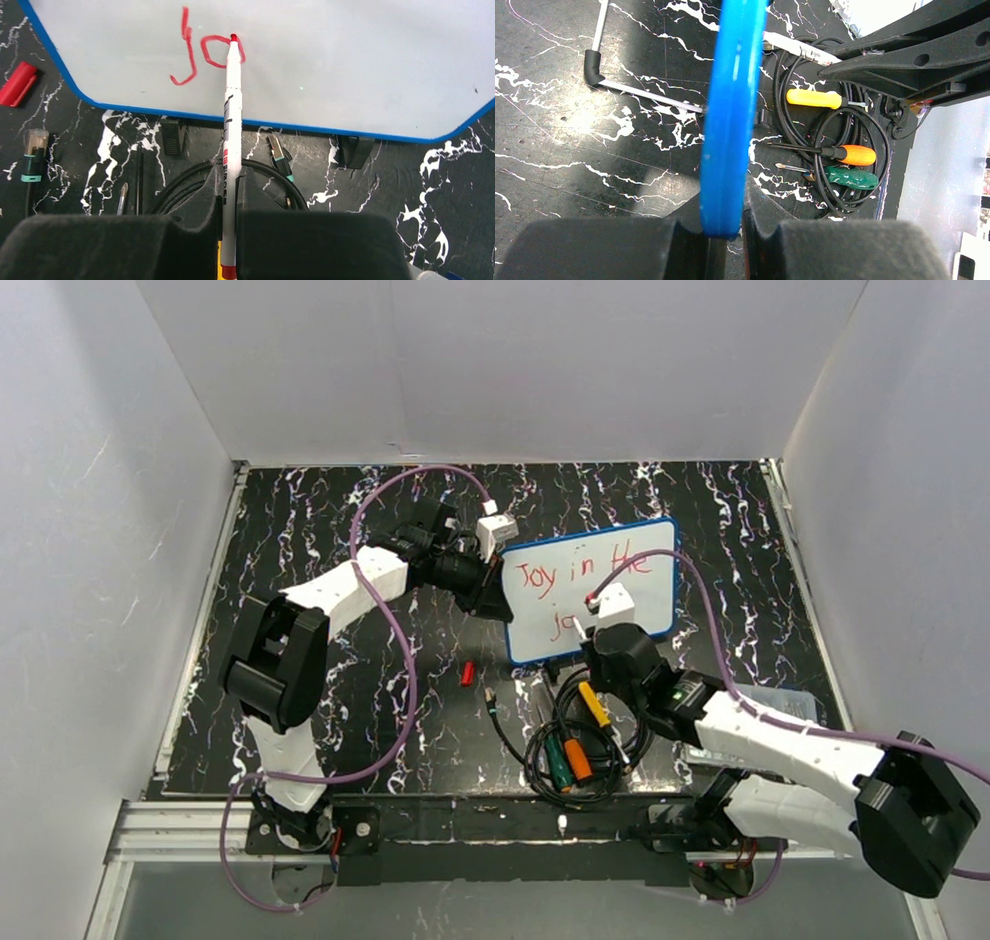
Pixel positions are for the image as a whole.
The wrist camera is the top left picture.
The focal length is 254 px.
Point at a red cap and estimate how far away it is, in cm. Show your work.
Position in the image: (17, 83)
Opposite edges: (4, 105), (32, 65)
Size in pixels = √((32 - 4)² + (105 - 65)²) = 49 px
Actual size ≈ 4.0 cm
Depth = focal length · actual size / size in pixels = 254 · 4.0 / 49 = 20.7 cm
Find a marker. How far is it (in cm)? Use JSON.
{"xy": [232, 116], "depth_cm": 13.5}
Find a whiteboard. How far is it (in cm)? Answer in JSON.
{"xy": [349, 58], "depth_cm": 14.9}
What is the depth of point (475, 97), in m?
0.17
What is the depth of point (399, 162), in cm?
22.8
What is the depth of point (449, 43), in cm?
13.8
